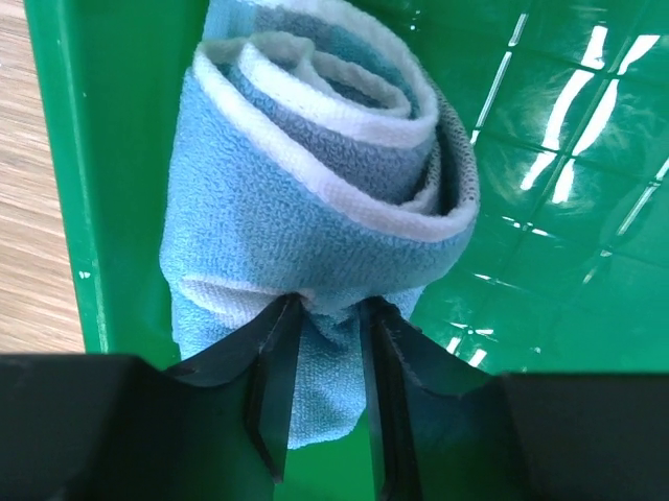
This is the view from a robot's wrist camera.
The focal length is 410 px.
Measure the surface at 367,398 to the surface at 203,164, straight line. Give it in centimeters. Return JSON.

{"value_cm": 9.1}

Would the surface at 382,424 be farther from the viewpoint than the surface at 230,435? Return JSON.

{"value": true}

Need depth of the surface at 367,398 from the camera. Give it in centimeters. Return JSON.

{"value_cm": 13.7}

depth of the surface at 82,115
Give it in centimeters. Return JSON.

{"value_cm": 9.9}

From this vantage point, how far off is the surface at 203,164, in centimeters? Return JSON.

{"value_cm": 10.2}

